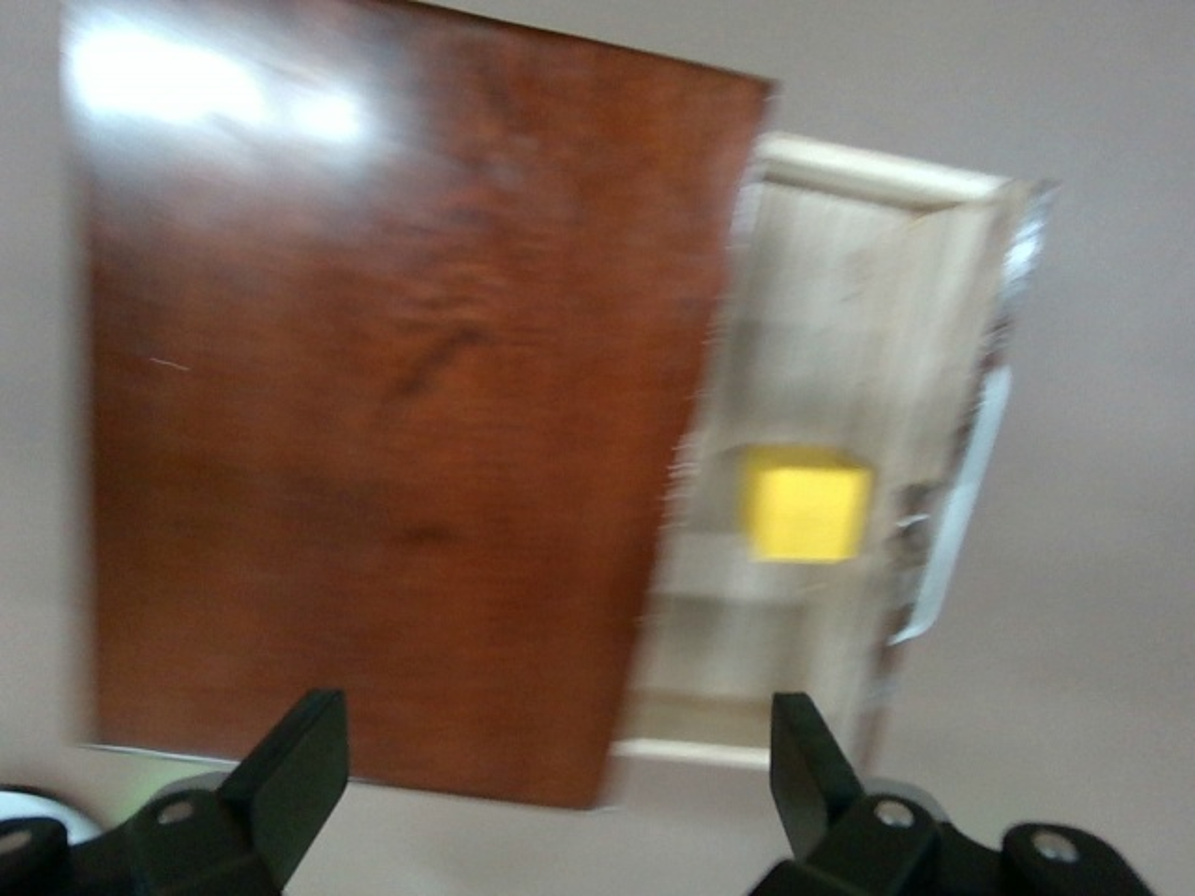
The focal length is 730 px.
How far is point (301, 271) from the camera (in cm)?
28.7
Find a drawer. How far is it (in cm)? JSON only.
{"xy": [878, 301], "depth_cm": 40.0}
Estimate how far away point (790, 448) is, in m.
0.43
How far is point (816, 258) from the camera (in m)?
0.39
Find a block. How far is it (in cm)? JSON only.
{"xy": [805, 503], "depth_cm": 39.8}
